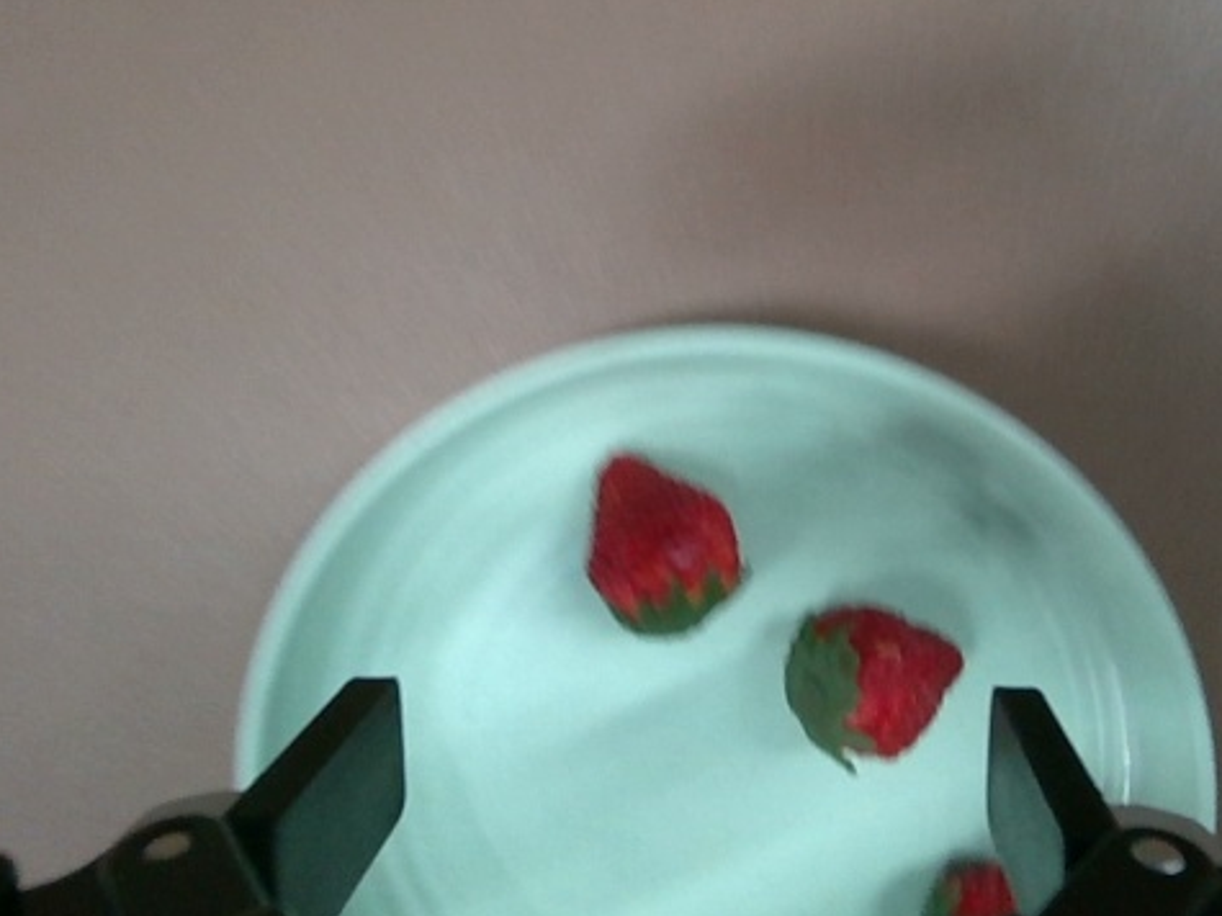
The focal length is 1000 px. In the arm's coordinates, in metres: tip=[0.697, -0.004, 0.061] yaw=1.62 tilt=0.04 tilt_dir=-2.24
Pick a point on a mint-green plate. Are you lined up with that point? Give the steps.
Mint-green plate: at (626, 806)
Going straight down, the gripper lands at: (723, 633)
Gap right in the image ≈ -0.023 m
Gap up in the image ≈ -0.040 m
Image right, in the arm's axes = (cos(yaw), sin(yaw)) = (cos(1.62), sin(1.62)) = (-0.049, 0.999)
Image up, in the arm's axes = (-sin(yaw), cos(yaw)) = (-0.999, -0.049)
Move = gap right × image right + gap up × image up = -0.023 × (-0.049, 0.999) + (-0.040) × (-0.999, -0.049) = (0.041, -0.021) m
Goal = tip + move = (0.697, -0.004) + (0.041, -0.021) = (0.738, -0.025) m
Distance to move = √(0.041² + (-0.021)²) = 0.046 m
Lined up (within 0.02 m)? 0.046 ≥ 0.02, so no
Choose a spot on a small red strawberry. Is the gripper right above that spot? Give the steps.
Small red strawberry: at (665, 562)
Going straight down, the gripper lands at: (723, 633)
Gap right in the image ≈ -0.009 m
Gap up in the image ≈ 0.022 m
Image right, in the arm's axes = (cos(yaw), sin(yaw)) = (cos(1.62), sin(1.62)) = (-0.049, 0.999)
Image up, in the arm's axes = (-sin(yaw), cos(yaw)) = (-0.999, -0.049)
Move = gap right × image right + gap up × image up = -0.009 × (-0.049, 0.999) + 0.022 × (-0.999, -0.049) = (-0.022, -0.010) m
Goal = tip + move = (0.697, -0.004) + (-0.022, -0.010) = (0.675, -0.014) m
Distance to move = √((-0.022)² + (-0.010)²) = 0.024 m
Lined up (within 0.02 m)? 0.024 ≥ 0.02, so no
